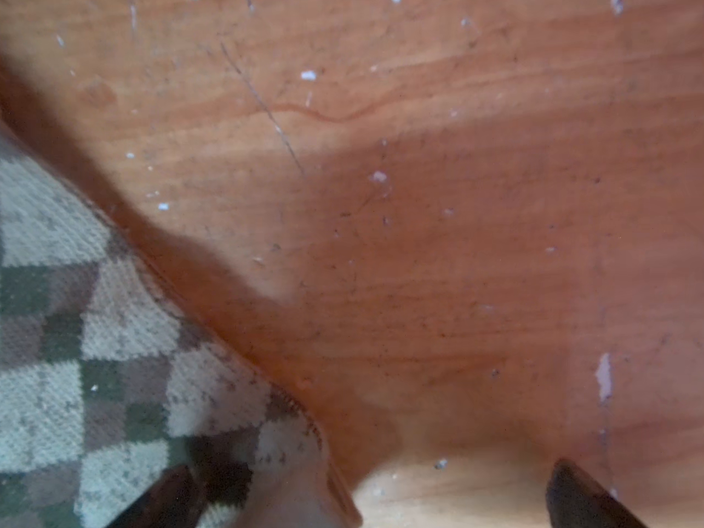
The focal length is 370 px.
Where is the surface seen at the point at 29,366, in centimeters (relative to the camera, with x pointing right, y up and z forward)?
(-8.3, -2.5, 10.1)

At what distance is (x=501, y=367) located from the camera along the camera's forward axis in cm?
9.3

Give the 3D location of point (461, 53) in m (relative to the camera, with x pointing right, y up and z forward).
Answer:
(0.025, 0.044, 0.082)

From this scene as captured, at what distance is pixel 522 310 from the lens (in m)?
0.090

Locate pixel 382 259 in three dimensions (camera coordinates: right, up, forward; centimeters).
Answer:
(0.8, 0.1, 9.2)

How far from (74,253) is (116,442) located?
4.7cm

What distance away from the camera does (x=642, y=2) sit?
7.6 cm

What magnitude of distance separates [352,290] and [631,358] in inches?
2.86

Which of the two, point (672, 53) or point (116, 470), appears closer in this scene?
point (672, 53)

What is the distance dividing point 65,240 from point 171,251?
2.4cm

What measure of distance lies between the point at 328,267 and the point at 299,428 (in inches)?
1.55

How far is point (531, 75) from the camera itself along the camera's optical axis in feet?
0.266

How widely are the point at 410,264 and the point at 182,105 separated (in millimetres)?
66

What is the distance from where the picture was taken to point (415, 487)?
10.2 centimetres

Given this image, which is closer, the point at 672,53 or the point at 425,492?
the point at 672,53

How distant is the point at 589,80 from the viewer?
80 millimetres

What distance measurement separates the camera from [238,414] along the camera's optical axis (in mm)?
97

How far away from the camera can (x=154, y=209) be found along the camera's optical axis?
3.87 inches

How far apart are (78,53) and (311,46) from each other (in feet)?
0.188

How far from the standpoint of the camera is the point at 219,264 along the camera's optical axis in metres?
0.098
